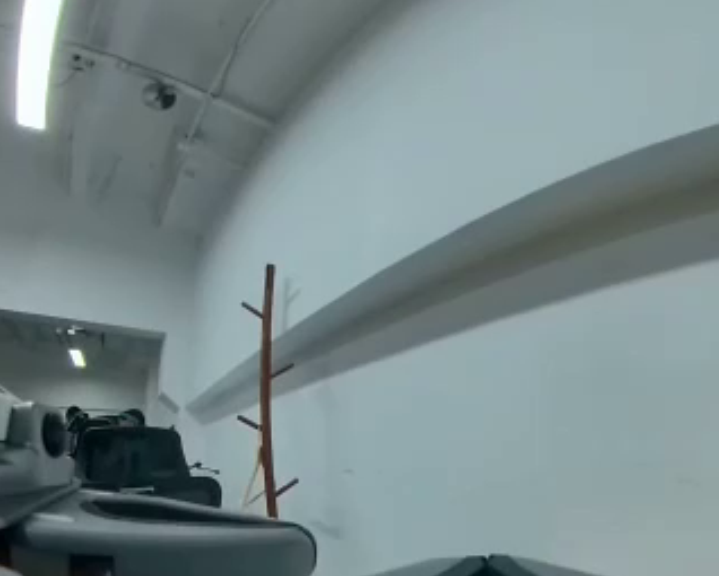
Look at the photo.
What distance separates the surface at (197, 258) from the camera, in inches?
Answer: Around 140.6 in.
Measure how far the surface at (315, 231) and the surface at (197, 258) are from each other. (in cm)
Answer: Around 273.7 cm.
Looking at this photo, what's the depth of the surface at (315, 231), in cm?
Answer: Around 124.8 cm.
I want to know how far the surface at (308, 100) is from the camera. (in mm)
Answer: Around 1938 mm.
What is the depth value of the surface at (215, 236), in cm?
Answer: Around 297.4 cm.
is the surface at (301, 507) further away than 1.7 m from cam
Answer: No.
